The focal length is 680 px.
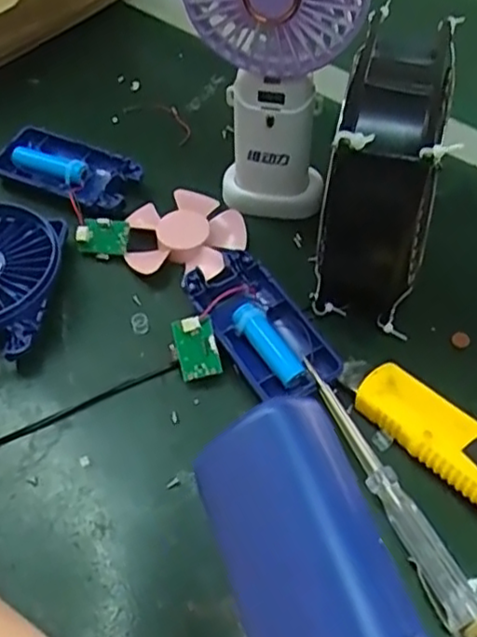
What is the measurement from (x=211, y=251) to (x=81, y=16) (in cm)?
27.9

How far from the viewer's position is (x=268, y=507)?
180mm

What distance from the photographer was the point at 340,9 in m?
0.335

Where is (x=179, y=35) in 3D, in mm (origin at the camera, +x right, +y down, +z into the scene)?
(-48, -228, 535)

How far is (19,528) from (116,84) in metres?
0.332

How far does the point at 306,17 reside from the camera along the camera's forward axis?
320 mm

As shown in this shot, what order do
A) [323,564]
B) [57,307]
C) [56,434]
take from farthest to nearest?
[57,307] > [56,434] > [323,564]

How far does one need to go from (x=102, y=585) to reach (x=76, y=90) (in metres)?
0.350

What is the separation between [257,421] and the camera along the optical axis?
186mm

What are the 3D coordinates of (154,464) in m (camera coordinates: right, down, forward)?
(-0.040, 0.068, 0.322)

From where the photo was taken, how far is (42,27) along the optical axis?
0.509 meters

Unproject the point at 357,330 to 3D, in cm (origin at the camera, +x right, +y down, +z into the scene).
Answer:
(6.4, 0.6, 36.5)

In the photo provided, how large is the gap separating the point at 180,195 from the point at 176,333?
10.7 centimetres

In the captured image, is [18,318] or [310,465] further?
[18,318]

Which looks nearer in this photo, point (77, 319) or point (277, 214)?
point (77, 319)

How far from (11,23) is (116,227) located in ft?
0.654

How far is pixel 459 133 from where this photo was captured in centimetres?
44.1

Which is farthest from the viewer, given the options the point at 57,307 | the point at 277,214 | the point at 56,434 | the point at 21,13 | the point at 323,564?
the point at 21,13

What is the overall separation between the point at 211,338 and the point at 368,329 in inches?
3.40

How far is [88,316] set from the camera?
377mm

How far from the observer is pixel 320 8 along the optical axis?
0.331 metres

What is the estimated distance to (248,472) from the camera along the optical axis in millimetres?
187

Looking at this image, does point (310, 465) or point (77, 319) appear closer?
point (310, 465)
